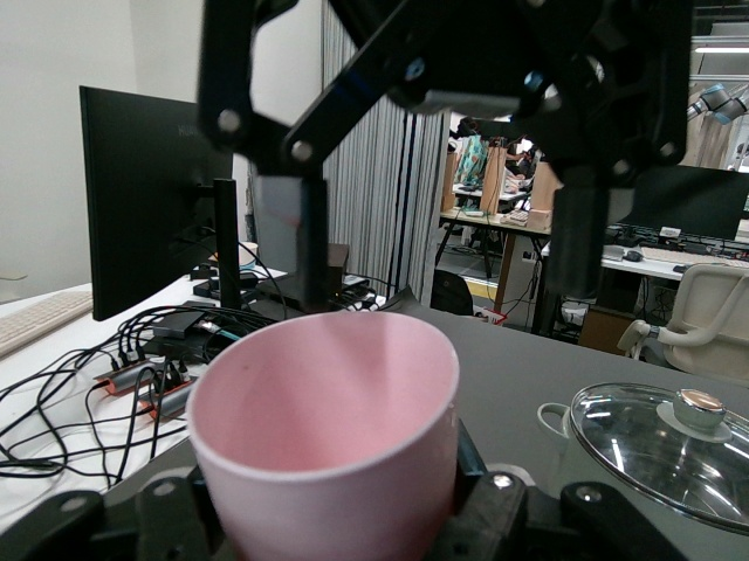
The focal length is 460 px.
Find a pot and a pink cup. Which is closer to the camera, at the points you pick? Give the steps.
Pot: pixel (672, 450), depth ≈ 45.5 cm
Pink cup: pixel (323, 420), depth ≈ 14.9 cm
Depths: 14.9 < 45.5
Closer: pink cup
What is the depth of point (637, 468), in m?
0.441
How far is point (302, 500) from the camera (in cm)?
8.7
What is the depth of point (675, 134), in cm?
15.8
